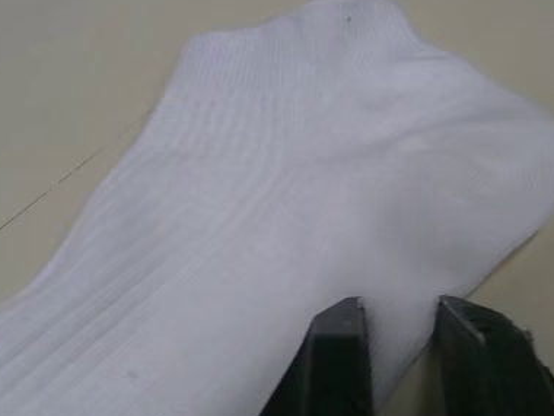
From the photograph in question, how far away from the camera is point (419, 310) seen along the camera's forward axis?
3.70 inches

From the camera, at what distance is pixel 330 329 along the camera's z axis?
0.262 ft

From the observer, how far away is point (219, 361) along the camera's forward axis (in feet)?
0.305

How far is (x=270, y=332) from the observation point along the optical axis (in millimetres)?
96

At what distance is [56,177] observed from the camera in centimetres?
16.1

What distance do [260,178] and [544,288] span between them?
0.196ft

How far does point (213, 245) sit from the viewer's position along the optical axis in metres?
0.110

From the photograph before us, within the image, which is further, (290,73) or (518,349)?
(290,73)

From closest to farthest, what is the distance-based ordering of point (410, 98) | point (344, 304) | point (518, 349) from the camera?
point (518, 349), point (344, 304), point (410, 98)

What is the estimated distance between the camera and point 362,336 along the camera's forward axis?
76 mm

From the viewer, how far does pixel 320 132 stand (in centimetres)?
12.6

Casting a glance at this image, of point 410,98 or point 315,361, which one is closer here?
point 315,361

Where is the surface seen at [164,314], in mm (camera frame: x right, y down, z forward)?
(-19, 18, 101)

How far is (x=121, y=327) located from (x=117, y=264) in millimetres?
14

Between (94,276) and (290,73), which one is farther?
(290,73)

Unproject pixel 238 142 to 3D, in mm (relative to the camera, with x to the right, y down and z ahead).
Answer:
(-8, -14, 129)

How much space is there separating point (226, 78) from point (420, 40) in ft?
0.166

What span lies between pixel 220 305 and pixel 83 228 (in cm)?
3.6

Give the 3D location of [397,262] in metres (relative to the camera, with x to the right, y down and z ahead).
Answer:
(0.021, 0.009, 0.100)

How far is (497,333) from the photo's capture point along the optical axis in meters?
0.074

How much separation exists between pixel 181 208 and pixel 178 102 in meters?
0.038

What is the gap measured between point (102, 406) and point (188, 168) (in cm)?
5.3

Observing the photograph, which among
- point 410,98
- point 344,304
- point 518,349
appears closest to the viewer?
point 518,349
